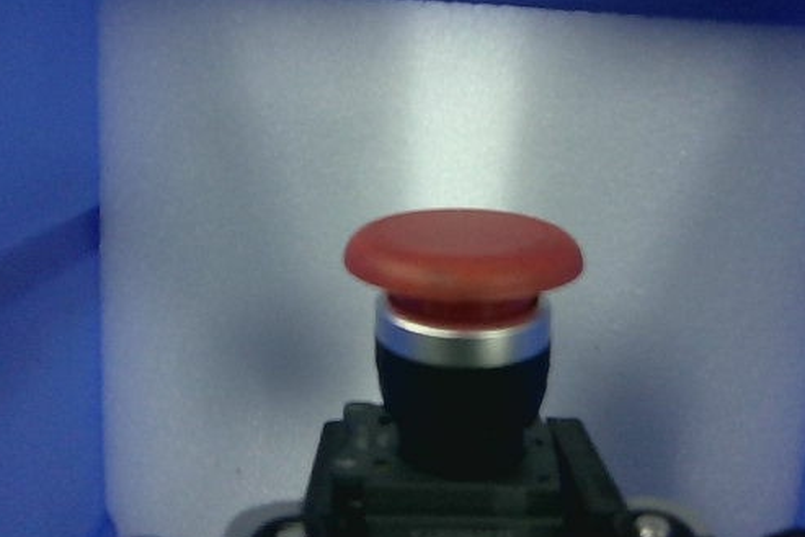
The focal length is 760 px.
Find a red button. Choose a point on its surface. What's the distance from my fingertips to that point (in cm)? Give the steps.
Where the fingertips would meet: at (451, 465), depth: about 16.0 cm
Red button: at (451, 265), depth: about 12.9 cm
Ahead = object depth - fingertip depth = 12.9 - 16.0 = -3.1 cm
Right of the fingertips: about -0.2 cm
Down from the fingertips: about -4.5 cm
Distance = sqrt(ahead^2 + right^2 + down^2) = sqrt((-3.1)^2 + (-0.2)^2 + (-4.5)^2) = 5.5 cm
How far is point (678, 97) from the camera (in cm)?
17.7
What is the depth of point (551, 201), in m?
0.182
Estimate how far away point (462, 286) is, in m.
0.127
